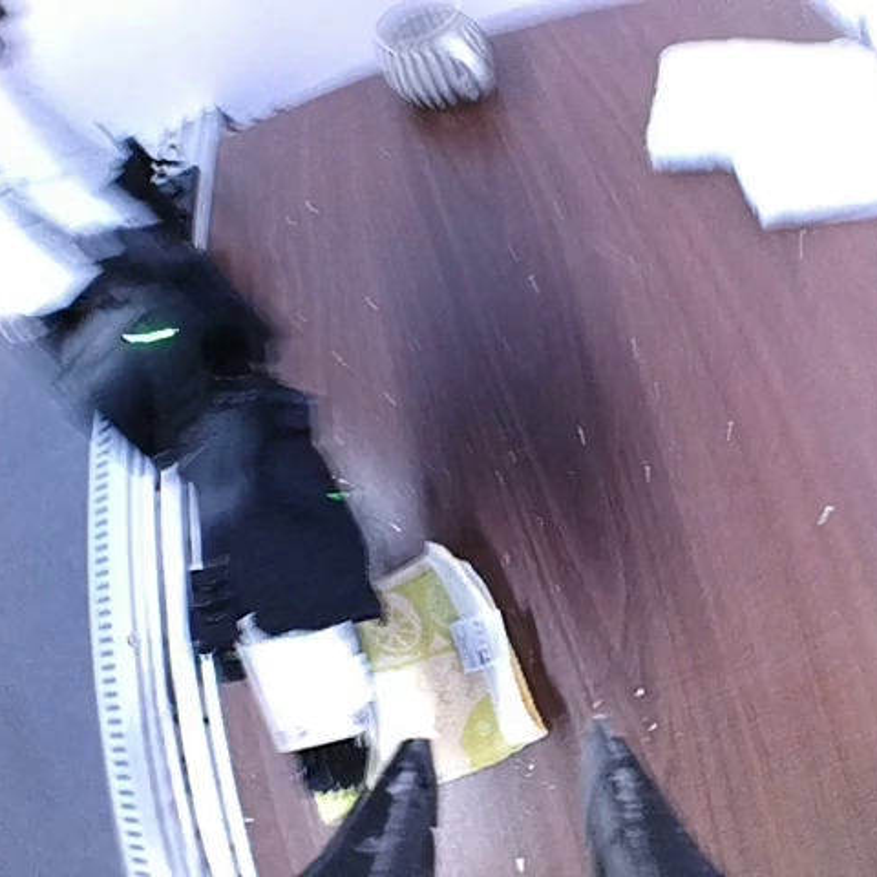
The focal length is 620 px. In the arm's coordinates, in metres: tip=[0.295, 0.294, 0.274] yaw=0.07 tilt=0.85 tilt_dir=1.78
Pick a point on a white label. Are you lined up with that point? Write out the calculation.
White label: pixel (479, 634)
Spot straight below the gripper: (587, 716)
Gap right in the image ≈ -0.061 m
Gap up in the image ≈ 0.050 m
Image right, in the arm's axes = (cos(yaw), sin(yaw)) = (cos(0.07), sin(0.07)) = (0.998, 0.070)
Image up, in the arm's axes = (-sin(yaw), cos(yaw)) = (-0.070, 0.998)
Move = gap right × image right + gap up × image up = -0.061 × (0.998, 0.070) + 0.050 × (-0.070, 0.998) = (-0.064, 0.046) m
Target = tip + move = (0.295, 0.294) + (-0.064, 0.046) = (0.231, 0.340) m
Length of the move = √((-0.064)² + 0.046²) = 0.079 m
Lined up (within 0.02 m)? 0.079 ≥ 0.02, so no
